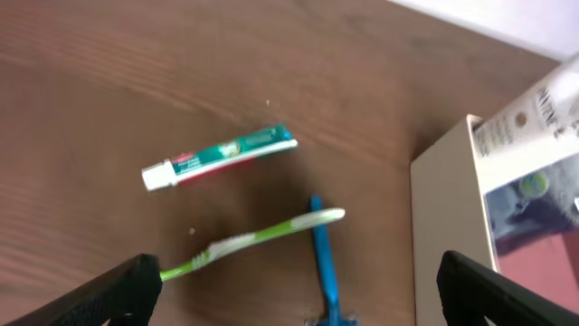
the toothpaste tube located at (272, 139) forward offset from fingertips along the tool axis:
20.1 centimetres
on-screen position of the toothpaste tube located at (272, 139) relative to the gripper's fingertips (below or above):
above
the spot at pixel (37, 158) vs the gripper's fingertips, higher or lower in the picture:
higher
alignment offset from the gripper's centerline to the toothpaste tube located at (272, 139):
1.8 centimetres to the left; 3.5 centimetres down
